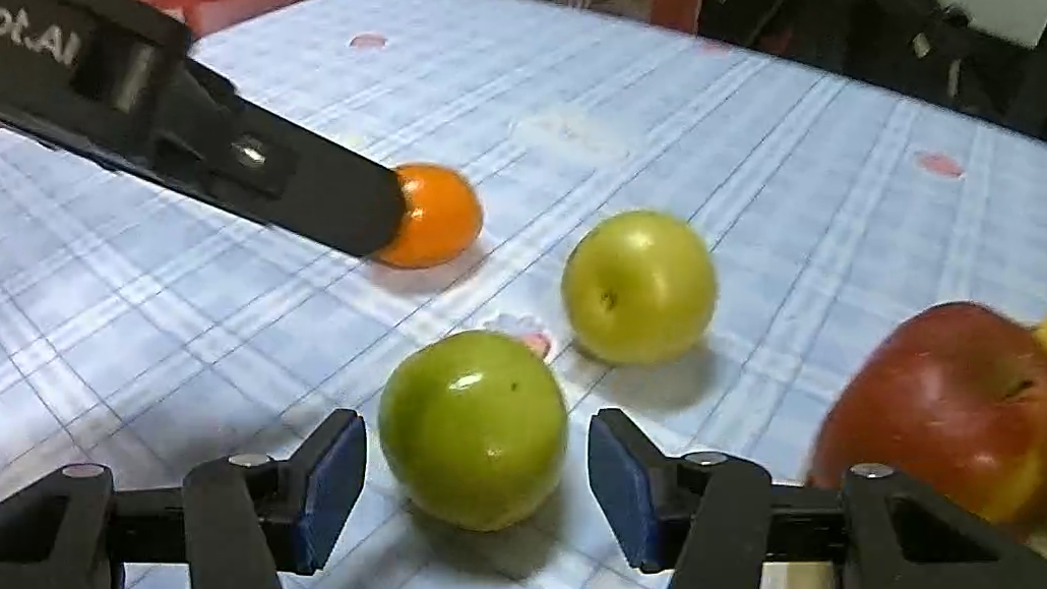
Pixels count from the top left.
> For horizontal centring in the photo, must the red apple travel left or right? Return JSON.
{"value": "left"}
> Is the green fruit located at x=475, y=418 thinner than 6cm in width? Return JSON.
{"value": true}
> Which way must the green fruit located at x=475, y=418 move to reach the red apple, left or right? Return JSON.
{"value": "right"}
